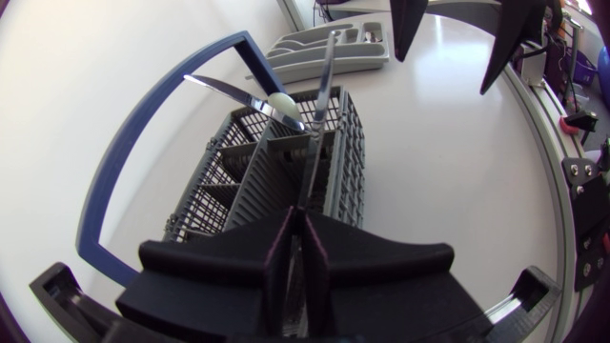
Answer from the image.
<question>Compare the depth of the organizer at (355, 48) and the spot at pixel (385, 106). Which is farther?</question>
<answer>Of the organizer at (355, 48) and the spot at pixel (385, 106), the one farther from the camera is the organizer at (355, 48).</answer>
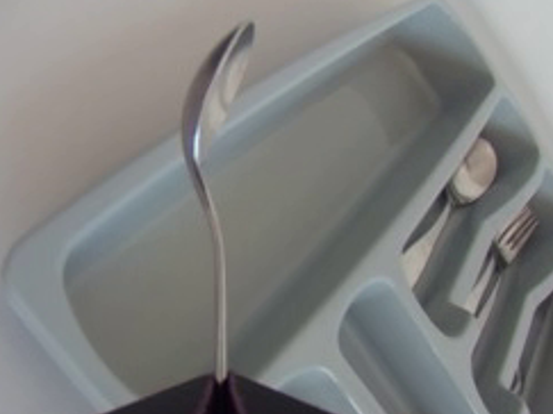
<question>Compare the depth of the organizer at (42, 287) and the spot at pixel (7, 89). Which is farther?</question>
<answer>Of the organizer at (42, 287) and the spot at pixel (7, 89), the one farther from the camera is the spot at pixel (7, 89).</answer>
